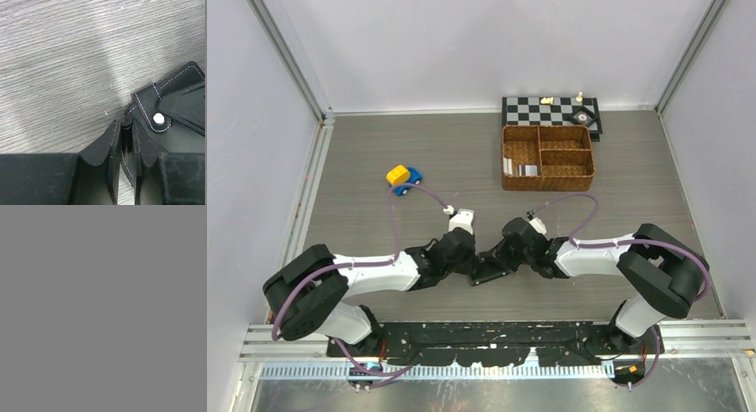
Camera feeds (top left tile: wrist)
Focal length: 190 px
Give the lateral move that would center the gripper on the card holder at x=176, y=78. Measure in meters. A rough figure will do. right 0.04 meters
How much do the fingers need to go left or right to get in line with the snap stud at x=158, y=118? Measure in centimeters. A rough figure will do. right 3 centimeters
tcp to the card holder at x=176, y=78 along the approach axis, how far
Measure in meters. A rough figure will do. 0.03 meters
